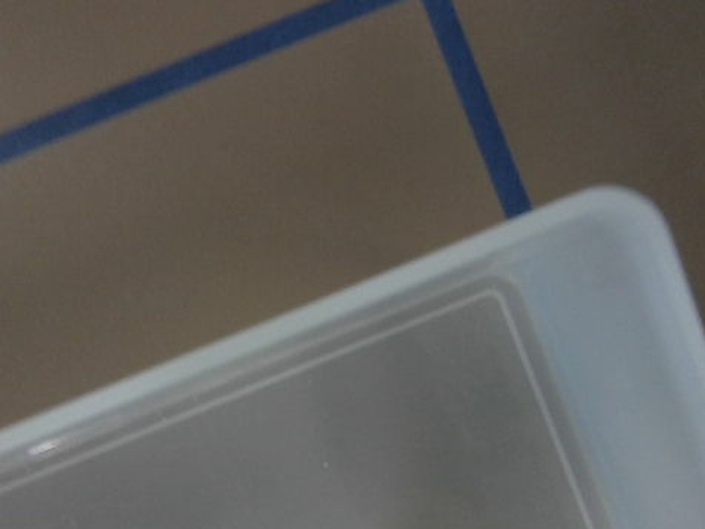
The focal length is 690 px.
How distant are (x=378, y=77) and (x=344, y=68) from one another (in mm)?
14

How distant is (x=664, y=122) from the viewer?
280 millimetres

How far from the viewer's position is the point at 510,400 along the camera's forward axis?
0.270 m

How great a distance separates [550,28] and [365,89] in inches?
3.11

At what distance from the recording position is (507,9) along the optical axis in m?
0.286

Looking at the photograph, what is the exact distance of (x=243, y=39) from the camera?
28.9 cm

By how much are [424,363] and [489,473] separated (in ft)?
0.164

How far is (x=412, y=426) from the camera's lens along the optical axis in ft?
0.886

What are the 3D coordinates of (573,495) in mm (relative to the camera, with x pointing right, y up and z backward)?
(87, -91, -266)

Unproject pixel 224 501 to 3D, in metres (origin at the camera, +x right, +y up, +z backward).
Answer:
(-0.051, -0.094, -0.269)

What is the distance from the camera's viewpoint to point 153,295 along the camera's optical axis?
0.282 m

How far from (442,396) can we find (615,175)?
0.369 feet

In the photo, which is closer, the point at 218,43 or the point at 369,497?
the point at 369,497

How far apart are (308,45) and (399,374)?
139mm

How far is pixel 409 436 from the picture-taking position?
27.0 cm

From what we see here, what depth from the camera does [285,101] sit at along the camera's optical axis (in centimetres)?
28.6

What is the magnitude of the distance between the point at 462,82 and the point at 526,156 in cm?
4.0

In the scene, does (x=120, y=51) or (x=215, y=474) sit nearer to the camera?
(x=215, y=474)

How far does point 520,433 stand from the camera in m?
0.269

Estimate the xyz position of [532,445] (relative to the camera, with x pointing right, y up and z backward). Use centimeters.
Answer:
(7.1, -7.1, -26.8)
